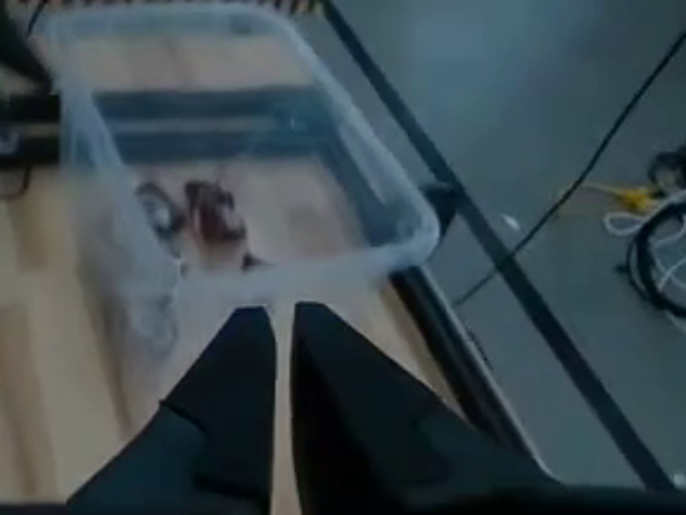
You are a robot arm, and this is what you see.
A string stretched from the spot at pixel (383, 347) to the spot at pixel (369, 447) would measure 0.536 meters.
From the spot at pixel (651, 141) to the spot at pixel (267, 138) it is 2.298 meters.
Of the spot at pixel (267, 138) and the spot at pixel (383, 347), the camera is closer to the spot at pixel (383, 347).
The spot at pixel (661, 340) has a depth from the camera of 2.095 meters.
The z-distance from the camera to the spot at pixel (369, 447) is 0.069 meters.
From the spot at pixel (556, 107) to the spot at pixel (179, 459) it is 2.742 meters.
From where the picture was taken, the spot at pixel (179, 459) is about 0.064 meters away.
The depth of the spot at pixel (556, 107) is 2.669 meters.
